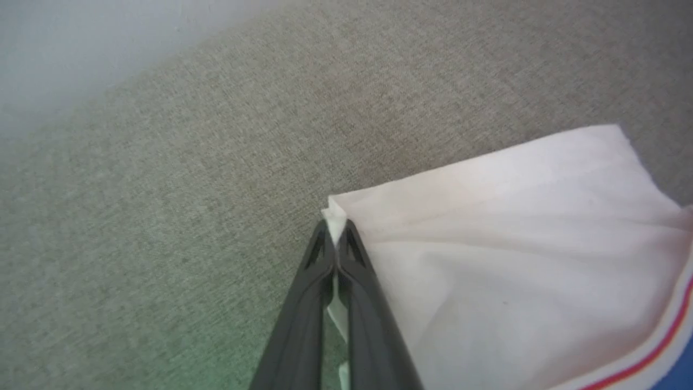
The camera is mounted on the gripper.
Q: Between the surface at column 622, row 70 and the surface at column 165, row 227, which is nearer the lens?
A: surface at column 165, row 227
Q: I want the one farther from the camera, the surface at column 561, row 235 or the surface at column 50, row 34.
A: surface at column 50, row 34
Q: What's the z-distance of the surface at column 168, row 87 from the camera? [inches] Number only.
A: 5.5
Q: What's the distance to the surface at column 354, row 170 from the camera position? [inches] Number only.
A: 4.8
